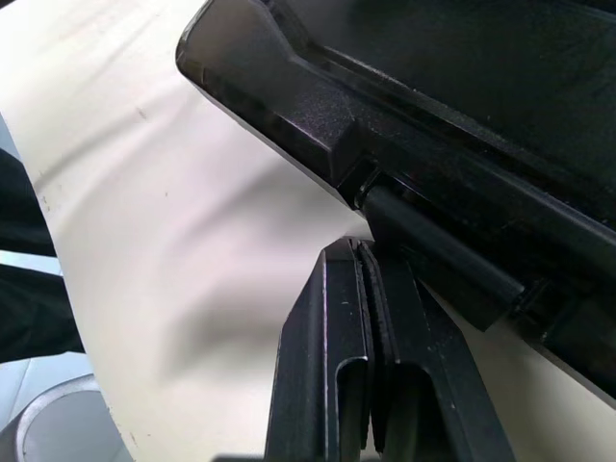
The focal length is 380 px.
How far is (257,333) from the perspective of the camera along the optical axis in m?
0.10

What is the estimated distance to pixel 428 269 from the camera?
7.4 cm

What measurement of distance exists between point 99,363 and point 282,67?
97 millimetres

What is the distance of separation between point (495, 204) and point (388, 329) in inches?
1.06

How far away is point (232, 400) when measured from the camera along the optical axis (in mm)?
94

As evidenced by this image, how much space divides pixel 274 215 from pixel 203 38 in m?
0.05

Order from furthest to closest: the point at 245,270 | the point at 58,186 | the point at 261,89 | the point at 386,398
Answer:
the point at 58,186, the point at 245,270, the point at 261,89, the point at 386,398

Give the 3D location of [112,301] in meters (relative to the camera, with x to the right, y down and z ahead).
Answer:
(-0.062, 0.022, 0.120)

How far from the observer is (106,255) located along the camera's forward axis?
131 millimetres

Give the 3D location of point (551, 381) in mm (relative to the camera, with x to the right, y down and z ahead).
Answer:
(49, 30, 76)

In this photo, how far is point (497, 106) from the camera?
2.64 inches

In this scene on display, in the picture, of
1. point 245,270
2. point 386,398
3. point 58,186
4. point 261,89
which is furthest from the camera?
point 58,186

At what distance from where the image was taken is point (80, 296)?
0.13 m

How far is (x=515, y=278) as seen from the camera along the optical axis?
6.5cm

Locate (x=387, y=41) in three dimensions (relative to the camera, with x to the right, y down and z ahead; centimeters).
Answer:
(1.6, -3.7, 7.5)

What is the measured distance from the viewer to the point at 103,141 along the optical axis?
16.3 centimetres

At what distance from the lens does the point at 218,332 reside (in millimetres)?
103

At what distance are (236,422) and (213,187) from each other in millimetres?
72

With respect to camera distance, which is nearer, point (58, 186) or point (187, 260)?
point (187, 260)

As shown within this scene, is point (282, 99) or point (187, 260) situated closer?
point (282, 99)

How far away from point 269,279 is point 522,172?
67 millimetres

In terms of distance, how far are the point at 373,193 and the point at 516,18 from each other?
0.134 feet

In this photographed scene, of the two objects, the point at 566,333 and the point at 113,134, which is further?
the point at 113,134
